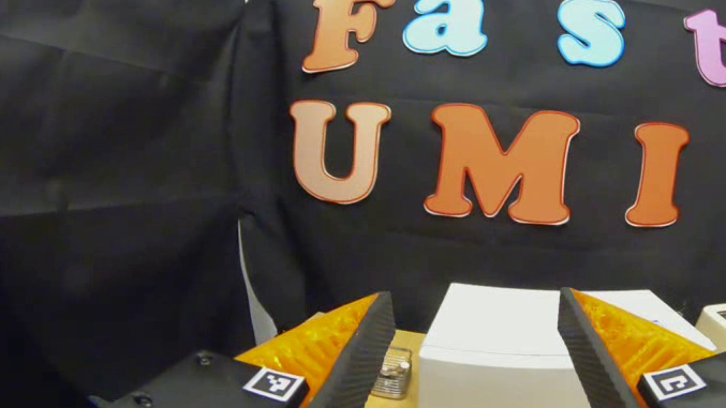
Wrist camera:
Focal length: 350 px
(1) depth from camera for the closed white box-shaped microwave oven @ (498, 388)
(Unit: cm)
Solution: 35.7
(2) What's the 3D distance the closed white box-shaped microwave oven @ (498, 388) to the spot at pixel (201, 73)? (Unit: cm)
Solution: 121.4
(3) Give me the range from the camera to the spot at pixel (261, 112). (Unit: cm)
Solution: 109.7
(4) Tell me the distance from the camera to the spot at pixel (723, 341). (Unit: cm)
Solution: 34.0
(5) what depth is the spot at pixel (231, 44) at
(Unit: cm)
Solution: 108.2
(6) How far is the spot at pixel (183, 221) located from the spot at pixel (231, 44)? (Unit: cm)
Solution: 70.4
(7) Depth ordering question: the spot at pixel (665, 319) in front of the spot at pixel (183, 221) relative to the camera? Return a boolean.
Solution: True
